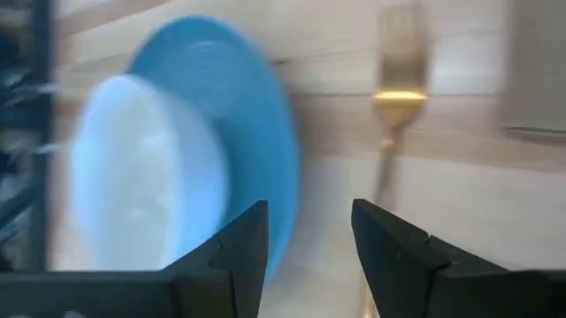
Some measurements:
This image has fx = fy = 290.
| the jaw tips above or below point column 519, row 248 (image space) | above |
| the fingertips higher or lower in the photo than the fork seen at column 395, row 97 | lower |
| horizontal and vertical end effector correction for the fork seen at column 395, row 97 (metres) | 0.05 to the right, then 0.03 up |
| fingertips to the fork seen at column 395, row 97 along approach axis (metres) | 0.07 |
